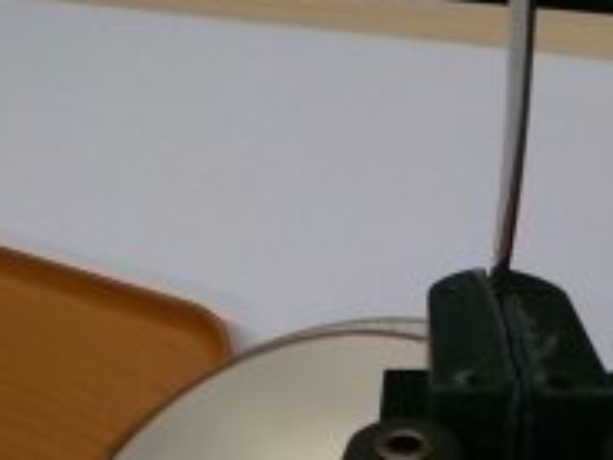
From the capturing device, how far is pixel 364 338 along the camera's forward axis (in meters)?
0.183

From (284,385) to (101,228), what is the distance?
20.6 cm

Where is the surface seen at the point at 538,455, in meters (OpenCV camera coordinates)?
(0.024, 0.024, 0.072)

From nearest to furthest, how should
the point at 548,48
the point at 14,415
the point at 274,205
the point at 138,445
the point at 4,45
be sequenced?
the point at 138,445 → the point at 14,415 → the point at 274,205 → the point at 548,48 → the point at 4,45

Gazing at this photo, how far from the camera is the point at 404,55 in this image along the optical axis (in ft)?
1.419

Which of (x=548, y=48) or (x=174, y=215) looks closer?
(x=174, y=215)

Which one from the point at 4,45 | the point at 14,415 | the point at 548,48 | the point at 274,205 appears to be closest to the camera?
the point at 14,415

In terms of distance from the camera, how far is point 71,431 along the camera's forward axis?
27.1 centimetres

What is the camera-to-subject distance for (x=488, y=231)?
12.14 inches

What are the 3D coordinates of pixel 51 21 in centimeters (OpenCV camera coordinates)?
(-18.1, -15.0, 56.8)

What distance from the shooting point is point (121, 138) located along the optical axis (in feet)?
1.392

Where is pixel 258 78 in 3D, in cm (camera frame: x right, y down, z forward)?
(-2.6, -8.9, 44.5)

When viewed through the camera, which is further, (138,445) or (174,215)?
(174,215)

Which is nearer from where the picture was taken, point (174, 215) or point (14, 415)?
point (14, 415)

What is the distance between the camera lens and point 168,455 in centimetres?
17.4

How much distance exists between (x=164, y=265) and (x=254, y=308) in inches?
2.15

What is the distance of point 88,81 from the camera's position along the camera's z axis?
483 millimetres

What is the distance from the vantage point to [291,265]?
0.318 meters

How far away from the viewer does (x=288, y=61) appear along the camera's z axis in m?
0.454

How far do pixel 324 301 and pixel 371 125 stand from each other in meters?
0.126

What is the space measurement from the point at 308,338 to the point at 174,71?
1.050 ft

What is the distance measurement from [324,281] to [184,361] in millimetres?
65

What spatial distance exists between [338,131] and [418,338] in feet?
0.724
